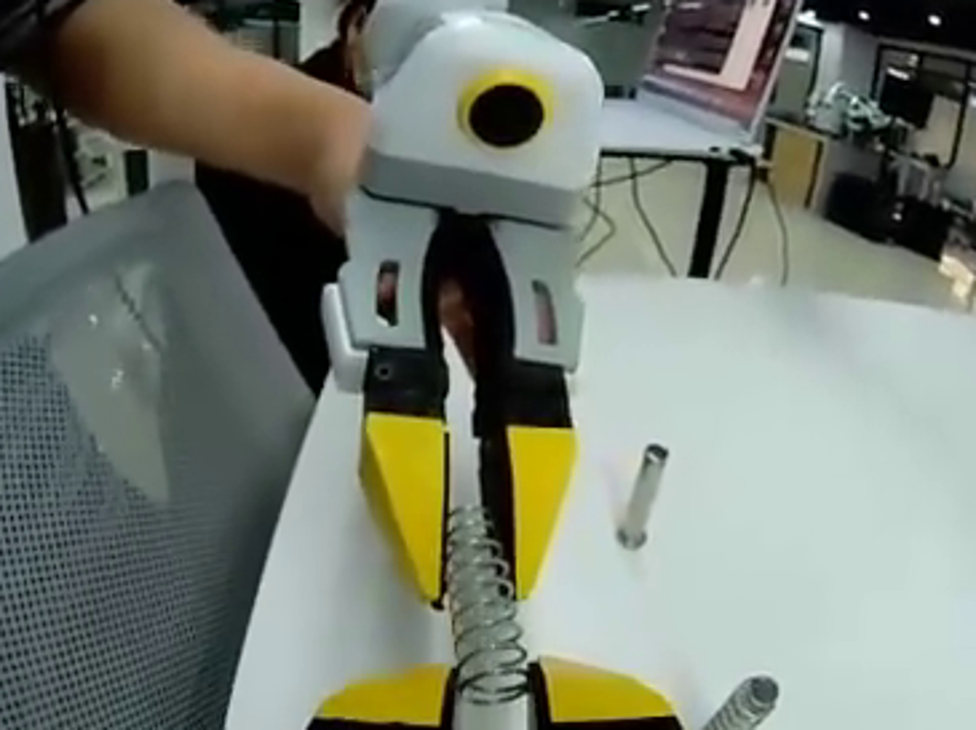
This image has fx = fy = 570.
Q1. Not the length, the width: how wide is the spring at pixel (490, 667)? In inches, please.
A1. 0.6 in

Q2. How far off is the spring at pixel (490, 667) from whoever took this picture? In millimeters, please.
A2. 118 mm

